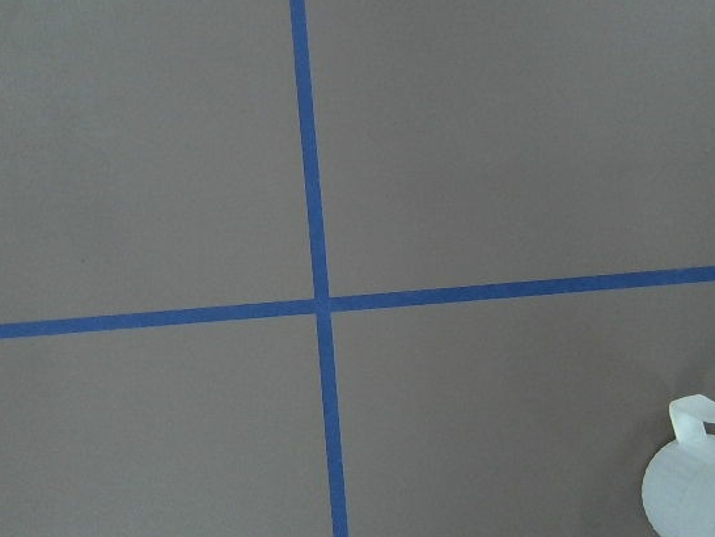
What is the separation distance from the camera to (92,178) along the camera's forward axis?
41.5cm

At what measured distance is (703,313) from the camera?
1.268ft

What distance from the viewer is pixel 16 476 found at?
41.0cm

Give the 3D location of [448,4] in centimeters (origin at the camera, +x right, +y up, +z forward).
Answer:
(6.0, 17.5, 40.5)

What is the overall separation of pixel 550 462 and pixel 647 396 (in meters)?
0.076

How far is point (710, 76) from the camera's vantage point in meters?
0.392

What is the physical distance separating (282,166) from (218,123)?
5.2cm

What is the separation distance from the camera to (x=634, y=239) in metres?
0.391

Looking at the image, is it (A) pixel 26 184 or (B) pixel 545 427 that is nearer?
(B) pixel 545 427

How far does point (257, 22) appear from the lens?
413 mm

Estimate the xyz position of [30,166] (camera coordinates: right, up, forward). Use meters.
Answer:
(-0.221, 0.069, 0.418)

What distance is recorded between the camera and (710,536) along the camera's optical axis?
0.960ft

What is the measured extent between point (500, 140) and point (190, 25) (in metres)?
0.222

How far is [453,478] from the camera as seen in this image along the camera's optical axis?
0.392 metres

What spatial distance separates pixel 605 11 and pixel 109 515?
0.467 m

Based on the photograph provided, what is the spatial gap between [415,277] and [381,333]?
4.3 cm

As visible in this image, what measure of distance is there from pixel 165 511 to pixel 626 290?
13.19 inches

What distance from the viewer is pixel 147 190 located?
41.2cm

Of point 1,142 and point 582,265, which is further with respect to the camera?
point 1,142

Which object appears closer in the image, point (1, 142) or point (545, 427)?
point (545, 427)

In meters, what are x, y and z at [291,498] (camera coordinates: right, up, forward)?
(-0.043, -0.151, 0.398)
